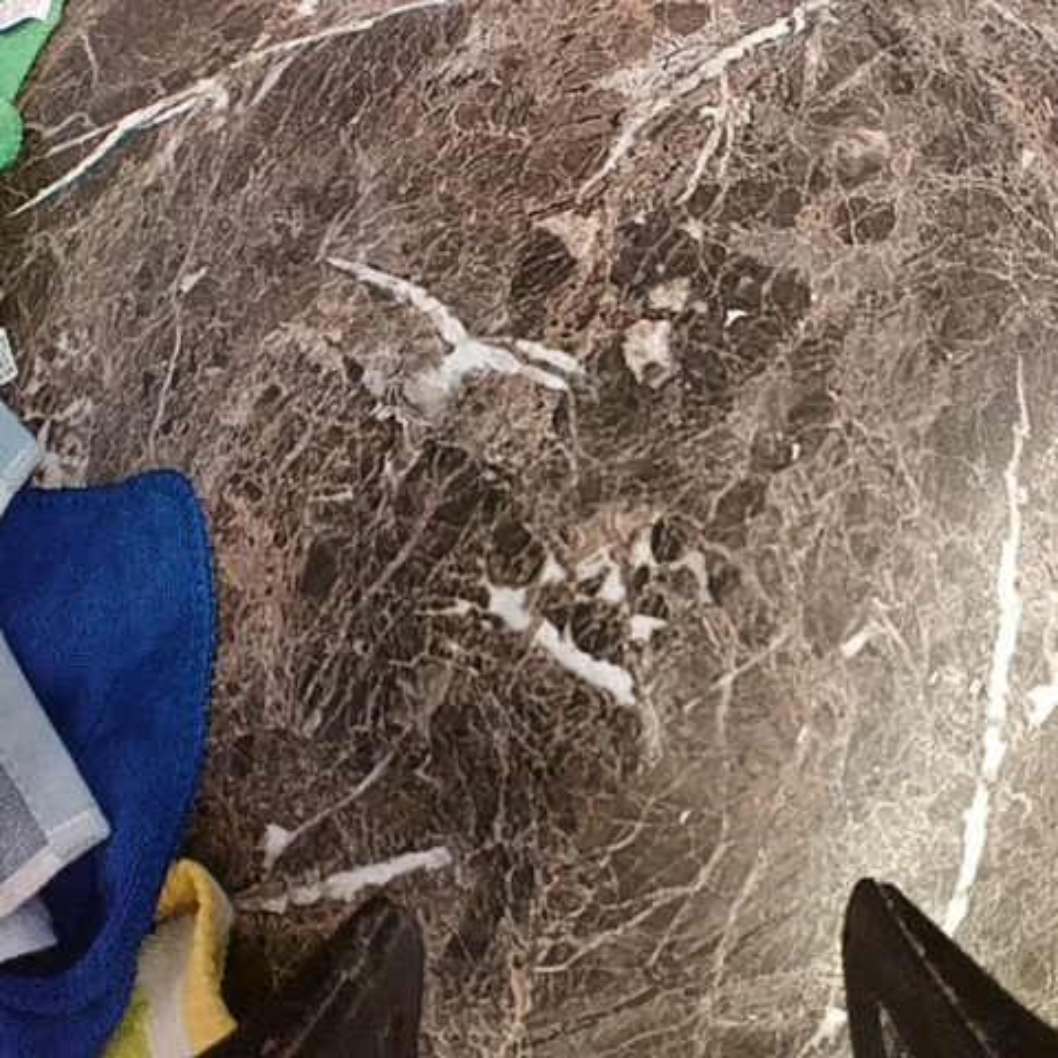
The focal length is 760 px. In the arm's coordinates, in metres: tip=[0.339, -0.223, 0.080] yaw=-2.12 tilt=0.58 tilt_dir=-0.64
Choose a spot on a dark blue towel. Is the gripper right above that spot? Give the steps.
Dark blue towel: at (93, 574)
Going straight down, the gripper lands at: (613, 827)
Error right in the image ≈ -0.124 m
Error up in the image ≈ 0.054 m
Image right, in the arm's axes = (cos(yaw), sin(yaw)) = (cos(-2.12), sin(-2.12)) = (-0.522, -0.853)
Image up, in the arm's axes = (-sin(yaw), cos(yaw)) = (0.853, -0.522)
Move = error right × image right + error up × image up = -0.124 × (-0.522, -0.853) + 0.054 × (0.853, -0.522) = (0.111, 0.078) m
Target = tip + move = (0.339, -0.223) + (0.111, 0.078) = (0.450, -0.145) m
Length of the move = √(0.111² + 0.078²) = 0.136 m
Lined up (within 0.02 m)? 0.136 ≥ 0.02, so no
